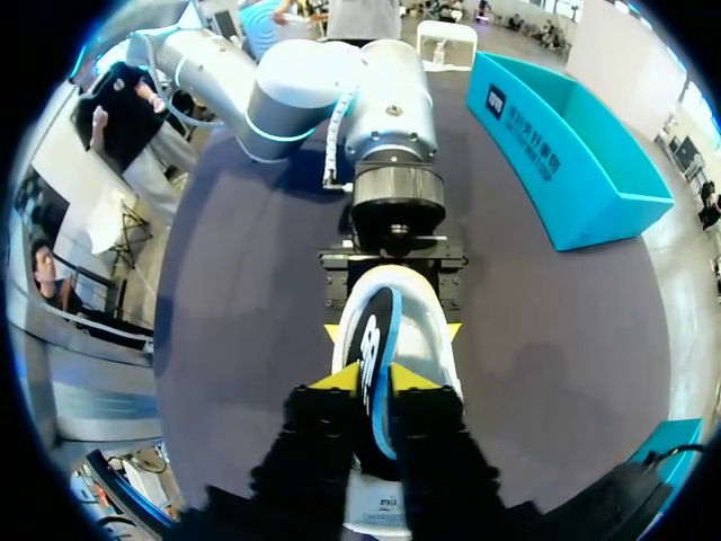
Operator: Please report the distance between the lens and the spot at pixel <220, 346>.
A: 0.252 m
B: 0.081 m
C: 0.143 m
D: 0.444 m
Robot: A: 0.252 m
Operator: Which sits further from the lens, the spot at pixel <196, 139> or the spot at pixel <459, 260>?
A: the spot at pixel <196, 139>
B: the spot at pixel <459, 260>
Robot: A: the spot at pixel <196, 139>
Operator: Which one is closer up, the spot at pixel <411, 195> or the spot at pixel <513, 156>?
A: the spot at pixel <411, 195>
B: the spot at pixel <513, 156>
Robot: A: the spot at pixel <411, 195>
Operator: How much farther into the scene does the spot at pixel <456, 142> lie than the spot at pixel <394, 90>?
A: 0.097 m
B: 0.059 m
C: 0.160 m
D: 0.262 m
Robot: C: 0.160 m
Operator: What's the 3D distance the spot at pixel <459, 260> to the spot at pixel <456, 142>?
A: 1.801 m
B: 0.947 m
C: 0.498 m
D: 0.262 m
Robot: D: 0.262 m
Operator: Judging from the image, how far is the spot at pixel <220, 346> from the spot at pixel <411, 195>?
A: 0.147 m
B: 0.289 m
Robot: B: 0.289 m
